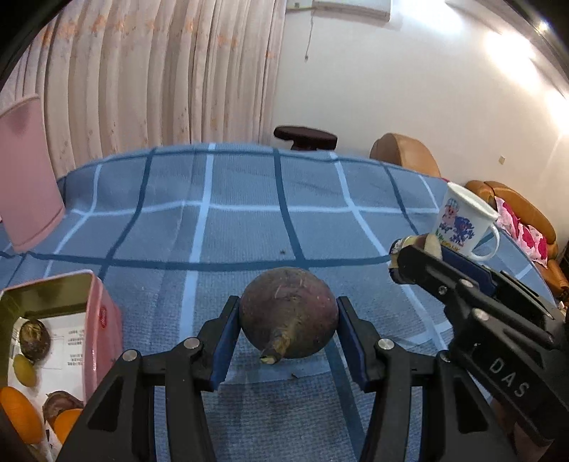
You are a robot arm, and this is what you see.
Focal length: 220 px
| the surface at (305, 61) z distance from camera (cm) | 175.4 |
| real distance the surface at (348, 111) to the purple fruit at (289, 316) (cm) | 250.1 |
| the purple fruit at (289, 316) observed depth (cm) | 8.8 |
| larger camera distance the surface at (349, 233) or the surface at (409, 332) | surface at (349, 233) |
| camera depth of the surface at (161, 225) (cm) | 23.1 |
